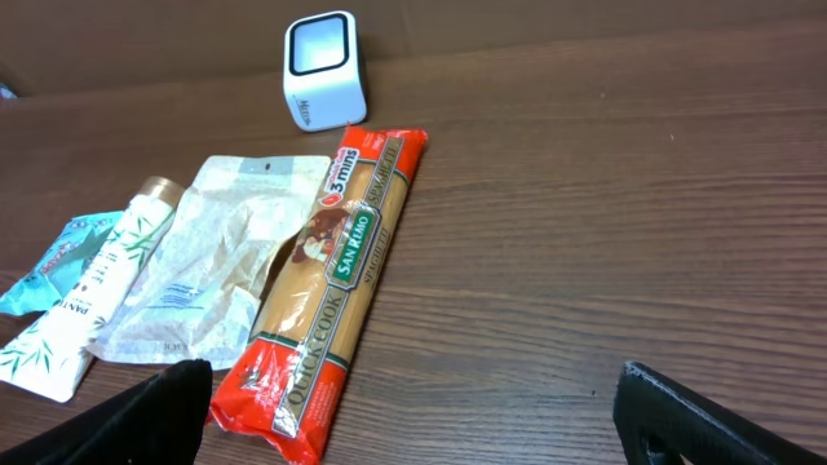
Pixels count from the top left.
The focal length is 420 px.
Tell me whether the jaws would still fall short of the long packet @ 274,402 once pushed 11 inches along their axis. Return a boolean. False
Tell me whether the jaws would still fall short of the teal packet @ 49,279 once pushed 6 inches along their axis. Return a boolean. True
For alignment with the long packet @ 274,402, how much vertical motion in the tool frame does the gripper need? Down by 5.4 inches.
On which side, left or right, of the fingers is the long packet @ 274,402? Left.
Is the teal packet @ 49,279 right of the gripper or left of it? Left.
